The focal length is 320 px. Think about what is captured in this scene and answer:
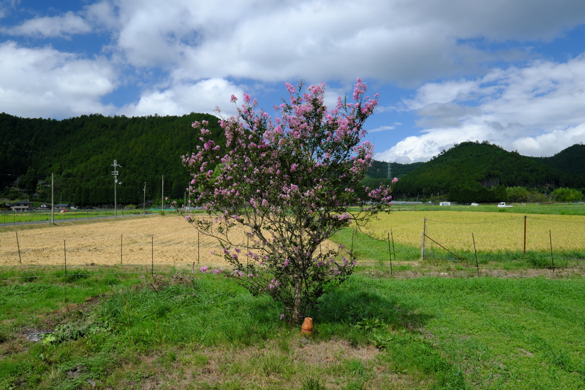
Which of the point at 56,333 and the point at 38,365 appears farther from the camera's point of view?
the point at 56,333

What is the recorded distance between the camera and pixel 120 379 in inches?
196

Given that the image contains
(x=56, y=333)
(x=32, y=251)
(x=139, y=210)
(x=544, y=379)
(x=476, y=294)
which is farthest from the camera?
(x=139, y=210)

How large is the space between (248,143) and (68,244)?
71.5 ft

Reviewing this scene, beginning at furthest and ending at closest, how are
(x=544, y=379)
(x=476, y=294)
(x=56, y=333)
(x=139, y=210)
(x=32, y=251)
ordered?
(x=139, y=210) → (x=32, y=251) → (x=476, y=294) → (x=56, y=333) → (x=544, y=379)

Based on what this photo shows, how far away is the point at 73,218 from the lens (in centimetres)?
4878

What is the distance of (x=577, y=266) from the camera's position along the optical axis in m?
12.7

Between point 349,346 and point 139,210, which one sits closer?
point 349,346

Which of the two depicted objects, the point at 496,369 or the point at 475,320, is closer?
the point at 496,369

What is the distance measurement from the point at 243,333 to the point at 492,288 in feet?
24.5

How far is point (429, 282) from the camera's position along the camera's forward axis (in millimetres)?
10148

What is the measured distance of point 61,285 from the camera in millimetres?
10266

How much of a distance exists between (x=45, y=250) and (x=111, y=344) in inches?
660

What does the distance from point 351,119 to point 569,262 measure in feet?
42.4

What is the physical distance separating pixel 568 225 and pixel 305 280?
107 ft

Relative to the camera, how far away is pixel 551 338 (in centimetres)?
607

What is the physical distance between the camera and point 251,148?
6305 millimetres

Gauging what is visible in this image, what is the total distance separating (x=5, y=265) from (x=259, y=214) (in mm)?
14128

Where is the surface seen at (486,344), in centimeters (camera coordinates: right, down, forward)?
(355, 273, 593)

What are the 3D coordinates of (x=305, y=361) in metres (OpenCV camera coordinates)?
(0.22, 2.74, 5.34)

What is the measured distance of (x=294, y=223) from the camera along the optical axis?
6.29m

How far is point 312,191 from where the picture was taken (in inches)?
225

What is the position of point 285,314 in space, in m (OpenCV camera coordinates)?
(-0.15, 2.50, 6.78)
